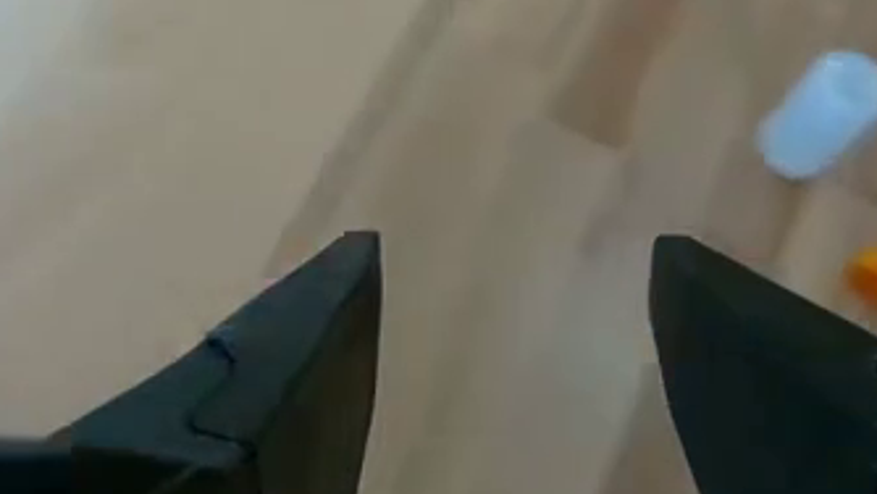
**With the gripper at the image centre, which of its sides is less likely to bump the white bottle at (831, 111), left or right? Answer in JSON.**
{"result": "left"}

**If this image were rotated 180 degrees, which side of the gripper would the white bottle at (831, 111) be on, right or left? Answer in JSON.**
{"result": "left"}

